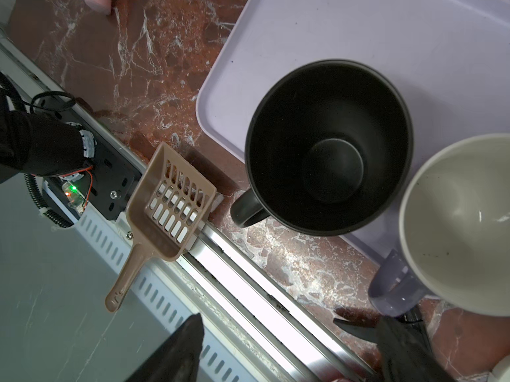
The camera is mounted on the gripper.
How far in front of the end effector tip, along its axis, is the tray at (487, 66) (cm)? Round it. ~15cm.
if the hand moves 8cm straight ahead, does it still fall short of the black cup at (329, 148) Yep.
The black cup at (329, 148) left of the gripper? Nope.
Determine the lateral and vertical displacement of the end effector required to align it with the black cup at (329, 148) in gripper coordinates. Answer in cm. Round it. Right by 4cm / up by 3cm.
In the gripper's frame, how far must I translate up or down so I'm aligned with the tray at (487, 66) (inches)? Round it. Up by 4in.
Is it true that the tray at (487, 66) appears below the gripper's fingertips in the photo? Nope.
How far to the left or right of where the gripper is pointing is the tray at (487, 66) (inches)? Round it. Right by 7in.
